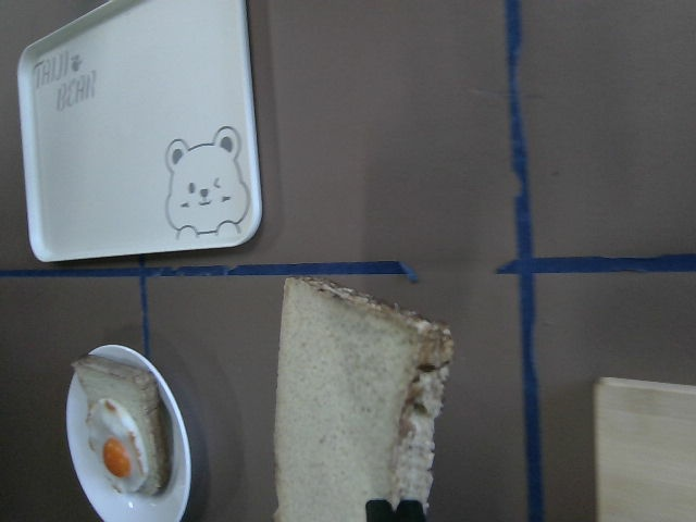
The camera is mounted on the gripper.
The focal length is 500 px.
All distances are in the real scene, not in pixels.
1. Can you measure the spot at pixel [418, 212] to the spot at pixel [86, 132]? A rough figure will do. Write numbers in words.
forty-three centimetres
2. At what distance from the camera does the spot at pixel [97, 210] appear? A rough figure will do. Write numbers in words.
fifty-eight centimetres
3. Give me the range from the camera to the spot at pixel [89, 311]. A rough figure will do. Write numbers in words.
sixty centimetres
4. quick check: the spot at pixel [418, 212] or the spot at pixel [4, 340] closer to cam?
the spot at pixel [418, 212]
